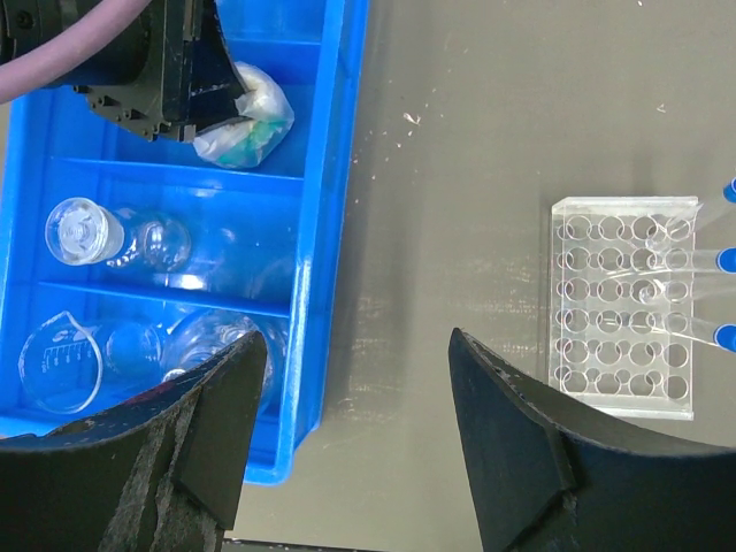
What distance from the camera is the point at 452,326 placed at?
0.314 metres

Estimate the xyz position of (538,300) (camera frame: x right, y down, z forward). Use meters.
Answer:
(0.117, 0.014, 0.307)

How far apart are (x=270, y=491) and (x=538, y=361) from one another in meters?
0.215

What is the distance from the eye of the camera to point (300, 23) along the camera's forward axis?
33.0 centimetres

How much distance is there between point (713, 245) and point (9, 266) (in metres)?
0.440

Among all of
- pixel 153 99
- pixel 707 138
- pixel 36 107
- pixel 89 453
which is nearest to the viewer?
pixel 89 453

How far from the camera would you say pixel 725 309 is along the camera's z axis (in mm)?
291

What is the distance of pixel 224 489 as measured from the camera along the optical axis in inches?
4.14

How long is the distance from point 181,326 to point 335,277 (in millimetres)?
115

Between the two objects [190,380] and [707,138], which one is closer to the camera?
[190,380]

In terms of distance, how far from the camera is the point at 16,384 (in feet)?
0.890

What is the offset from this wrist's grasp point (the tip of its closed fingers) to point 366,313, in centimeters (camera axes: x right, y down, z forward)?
(0.2, 0.4, 17.4)

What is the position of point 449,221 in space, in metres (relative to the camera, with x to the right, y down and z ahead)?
(0.057, -0.041, 0.316)

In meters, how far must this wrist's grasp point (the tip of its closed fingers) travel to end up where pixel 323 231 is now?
0.123

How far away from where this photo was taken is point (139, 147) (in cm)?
34.0

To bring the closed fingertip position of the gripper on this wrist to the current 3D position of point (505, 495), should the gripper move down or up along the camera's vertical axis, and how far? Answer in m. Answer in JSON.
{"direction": "down", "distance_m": 0.024}

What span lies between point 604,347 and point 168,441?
0.297 metres

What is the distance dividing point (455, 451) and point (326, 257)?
163 millimetres

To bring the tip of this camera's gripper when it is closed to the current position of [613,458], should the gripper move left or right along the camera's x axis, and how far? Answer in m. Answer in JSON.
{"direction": "right", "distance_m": 0.033}

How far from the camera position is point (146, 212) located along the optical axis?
30.1cm

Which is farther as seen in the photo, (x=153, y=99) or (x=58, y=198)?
(x=58, y=198)

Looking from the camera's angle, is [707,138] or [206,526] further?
[707,138]

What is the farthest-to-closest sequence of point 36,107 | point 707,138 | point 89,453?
point 707,138 → point 36,107 → point 89,453

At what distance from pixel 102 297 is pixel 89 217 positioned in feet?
0.353

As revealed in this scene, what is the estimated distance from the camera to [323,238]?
10.35 inches

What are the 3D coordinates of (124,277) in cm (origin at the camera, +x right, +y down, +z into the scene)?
(-17.7, -0.2, 32.5)

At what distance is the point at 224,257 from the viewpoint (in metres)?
0.335
